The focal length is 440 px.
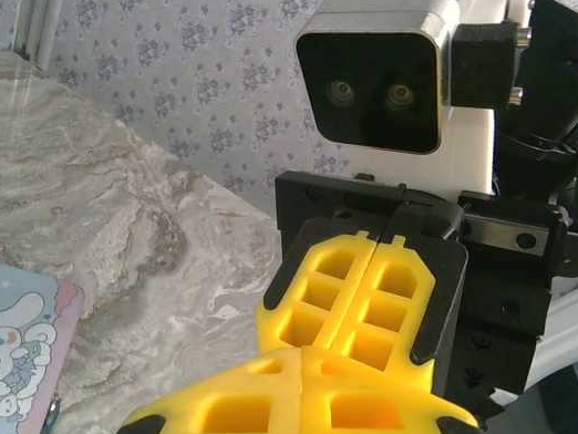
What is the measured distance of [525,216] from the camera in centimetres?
13.3

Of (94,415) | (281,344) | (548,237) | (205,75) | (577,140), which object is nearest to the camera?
(281,344)

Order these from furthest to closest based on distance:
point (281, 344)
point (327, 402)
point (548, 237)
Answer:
1. point (548, 237)
2. point (281, 344)
3. point (327, 402)

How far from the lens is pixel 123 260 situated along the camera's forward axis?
1.671 feet

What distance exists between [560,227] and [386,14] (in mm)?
88

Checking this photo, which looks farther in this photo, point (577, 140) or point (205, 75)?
point (205, 75)

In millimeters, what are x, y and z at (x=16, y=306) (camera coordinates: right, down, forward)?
(-207, 67, 326)

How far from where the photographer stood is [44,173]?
54.0 centimetres

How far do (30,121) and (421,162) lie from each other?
2.030ft

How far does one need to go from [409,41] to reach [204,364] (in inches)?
17.23

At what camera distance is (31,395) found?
0.29 metres

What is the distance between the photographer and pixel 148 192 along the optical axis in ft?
2.02

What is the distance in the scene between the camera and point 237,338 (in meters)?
0.51

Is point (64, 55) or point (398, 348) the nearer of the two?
point (398, 348)

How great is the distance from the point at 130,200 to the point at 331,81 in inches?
20.95

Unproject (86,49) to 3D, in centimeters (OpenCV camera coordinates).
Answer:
(-31.7, -26.3, 66.9)

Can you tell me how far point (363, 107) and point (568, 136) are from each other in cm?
12.4

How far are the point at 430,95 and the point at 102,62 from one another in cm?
69.3

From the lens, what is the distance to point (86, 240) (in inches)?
19.76

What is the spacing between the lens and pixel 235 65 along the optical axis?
2.053ft

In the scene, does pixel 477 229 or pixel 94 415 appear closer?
pixel 477 229

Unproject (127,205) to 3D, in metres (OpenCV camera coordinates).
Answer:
(-0.215, -0.016, 0.576)

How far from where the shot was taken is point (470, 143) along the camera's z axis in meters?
0.12
